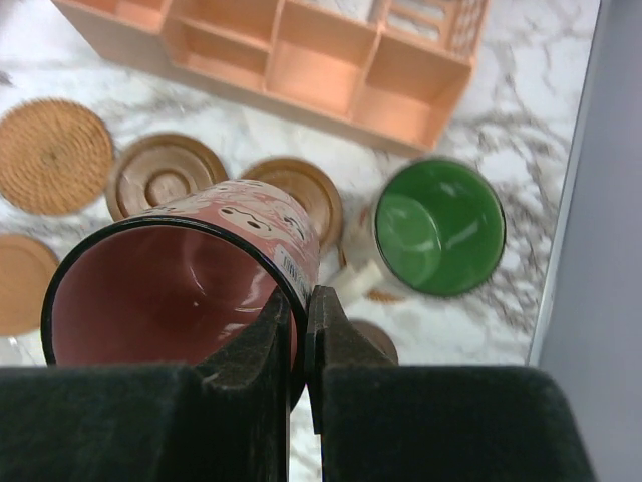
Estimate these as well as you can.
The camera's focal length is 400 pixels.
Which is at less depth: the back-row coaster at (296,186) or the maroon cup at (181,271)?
The maroon cup
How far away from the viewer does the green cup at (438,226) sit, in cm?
38.3 centimetres
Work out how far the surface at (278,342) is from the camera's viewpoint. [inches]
3.6 inches
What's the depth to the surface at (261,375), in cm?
6.9 centimetres
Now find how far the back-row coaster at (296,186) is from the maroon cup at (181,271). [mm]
203 millimetres
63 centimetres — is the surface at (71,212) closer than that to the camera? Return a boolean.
True
